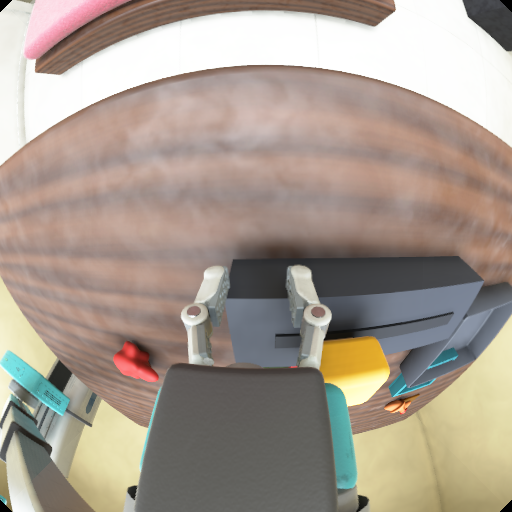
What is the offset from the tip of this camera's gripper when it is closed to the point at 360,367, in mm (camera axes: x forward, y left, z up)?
(-14, -62, -50)

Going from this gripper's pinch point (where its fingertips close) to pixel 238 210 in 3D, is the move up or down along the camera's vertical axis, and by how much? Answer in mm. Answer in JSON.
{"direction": "up", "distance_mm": 52}

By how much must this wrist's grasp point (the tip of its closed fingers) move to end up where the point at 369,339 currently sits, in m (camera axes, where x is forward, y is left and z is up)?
(0.004, -0.076, -0.039)

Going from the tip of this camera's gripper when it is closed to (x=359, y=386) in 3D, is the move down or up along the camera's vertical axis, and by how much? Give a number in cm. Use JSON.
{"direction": "down", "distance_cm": 6.0}

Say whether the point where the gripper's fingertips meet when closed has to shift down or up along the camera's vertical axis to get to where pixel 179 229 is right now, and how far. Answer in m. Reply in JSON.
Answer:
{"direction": "up", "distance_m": 0.039}

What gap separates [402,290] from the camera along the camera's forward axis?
134 mm

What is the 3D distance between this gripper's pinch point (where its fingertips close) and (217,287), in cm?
2.3

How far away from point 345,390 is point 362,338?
0.127 ft

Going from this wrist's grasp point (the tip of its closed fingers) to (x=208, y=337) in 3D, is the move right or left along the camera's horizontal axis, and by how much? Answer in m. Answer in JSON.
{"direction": "left", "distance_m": 0.022}

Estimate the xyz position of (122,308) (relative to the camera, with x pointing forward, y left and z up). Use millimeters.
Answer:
(222, 165, -65)

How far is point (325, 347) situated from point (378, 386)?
0.047 m

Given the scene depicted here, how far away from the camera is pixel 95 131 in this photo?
12.0 centimetres

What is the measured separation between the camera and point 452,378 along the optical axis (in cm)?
40.1

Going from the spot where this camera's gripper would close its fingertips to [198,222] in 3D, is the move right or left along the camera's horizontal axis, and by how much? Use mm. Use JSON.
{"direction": "left", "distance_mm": 47}

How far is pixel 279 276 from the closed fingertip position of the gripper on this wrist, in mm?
42

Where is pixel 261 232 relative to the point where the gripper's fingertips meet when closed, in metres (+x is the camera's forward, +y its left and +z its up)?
(0.048, -0.004, 0.036)

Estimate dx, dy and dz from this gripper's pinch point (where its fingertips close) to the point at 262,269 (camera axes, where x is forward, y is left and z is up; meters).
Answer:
(0.047, -0.004, 0.007)

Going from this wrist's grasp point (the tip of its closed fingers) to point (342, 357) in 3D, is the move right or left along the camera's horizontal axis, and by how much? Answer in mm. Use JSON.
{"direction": "right", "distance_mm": 52}

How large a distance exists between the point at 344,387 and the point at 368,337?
0.136 feet

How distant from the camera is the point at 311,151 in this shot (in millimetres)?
133
